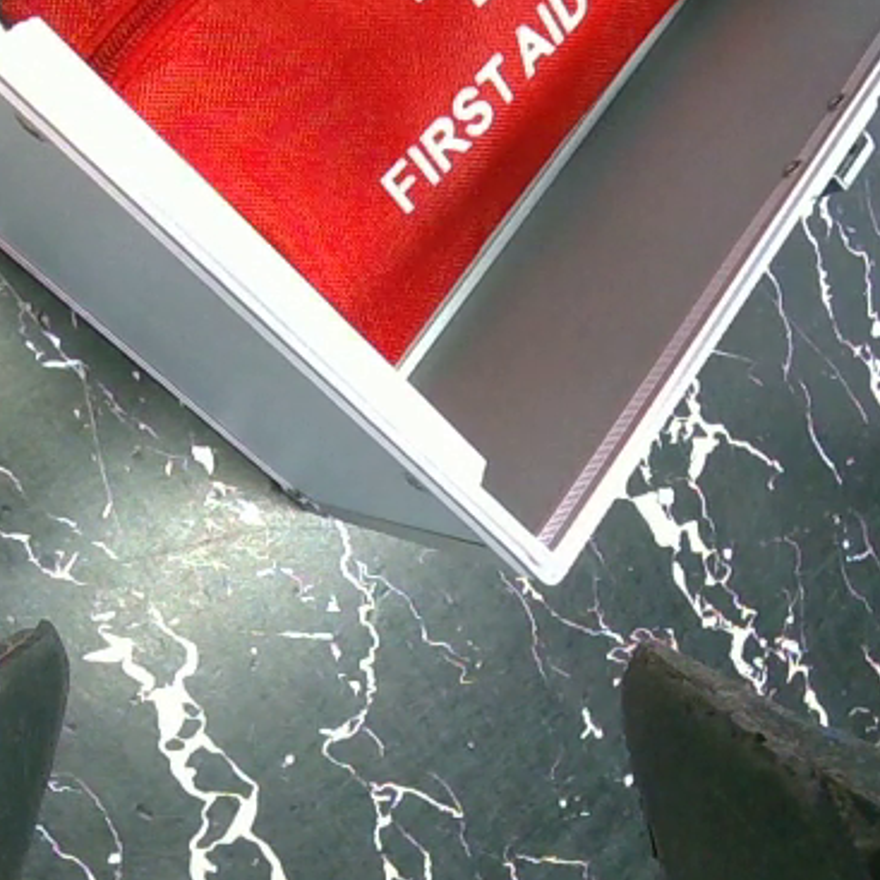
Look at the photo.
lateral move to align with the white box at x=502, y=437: 4 cm to the right.
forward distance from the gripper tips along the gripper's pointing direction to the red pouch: 17 cm.
